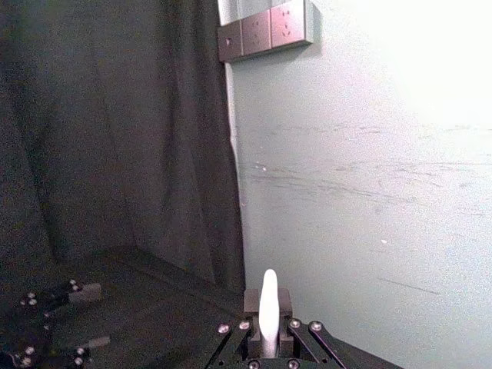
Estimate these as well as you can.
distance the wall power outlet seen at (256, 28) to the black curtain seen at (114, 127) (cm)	42.7
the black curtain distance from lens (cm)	75.7
